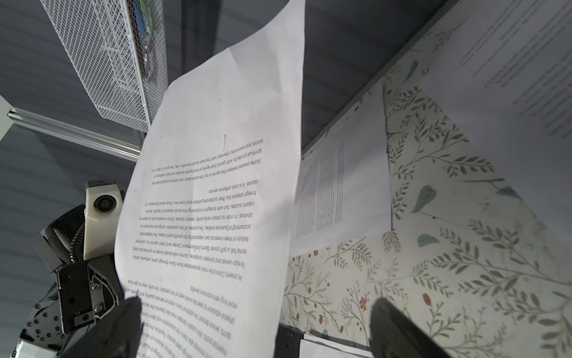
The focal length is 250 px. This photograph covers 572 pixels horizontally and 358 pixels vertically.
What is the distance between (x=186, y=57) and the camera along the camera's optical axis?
1.538 feet

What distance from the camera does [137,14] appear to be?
274 millimetres

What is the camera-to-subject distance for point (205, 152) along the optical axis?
6.95 inches

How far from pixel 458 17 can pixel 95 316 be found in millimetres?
486

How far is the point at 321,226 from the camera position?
44.8 cm

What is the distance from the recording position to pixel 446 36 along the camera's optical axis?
29.6 cm

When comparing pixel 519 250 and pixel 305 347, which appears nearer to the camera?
pixel 519 250

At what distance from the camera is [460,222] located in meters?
0.228

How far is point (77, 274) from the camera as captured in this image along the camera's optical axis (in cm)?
23.5

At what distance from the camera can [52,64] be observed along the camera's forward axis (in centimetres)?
53.3

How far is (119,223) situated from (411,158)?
1.020 ft

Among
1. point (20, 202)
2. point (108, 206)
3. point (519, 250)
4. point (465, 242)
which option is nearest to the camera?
point (519, 250)

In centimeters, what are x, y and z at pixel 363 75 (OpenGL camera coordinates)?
(13.7, 17.6, -46.4)

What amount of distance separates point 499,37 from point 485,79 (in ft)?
0.120

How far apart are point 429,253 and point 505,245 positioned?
59 millimetres

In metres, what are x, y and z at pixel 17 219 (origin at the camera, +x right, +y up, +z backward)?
(-0.850, -0.122, -0.682)

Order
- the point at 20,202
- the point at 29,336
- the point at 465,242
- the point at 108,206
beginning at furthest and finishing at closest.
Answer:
the point at 20,202 > the point at 29,336 > the point at 108,206 > the point at 465,242

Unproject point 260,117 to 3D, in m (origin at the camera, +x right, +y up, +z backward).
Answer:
(-0.017, 0.037, -0.155)

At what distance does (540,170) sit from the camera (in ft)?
0.616

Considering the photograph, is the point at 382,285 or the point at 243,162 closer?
the point at 243,162

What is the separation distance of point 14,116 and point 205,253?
111.0 cm

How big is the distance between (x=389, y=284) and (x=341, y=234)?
11.1cm

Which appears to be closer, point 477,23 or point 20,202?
point 477,23
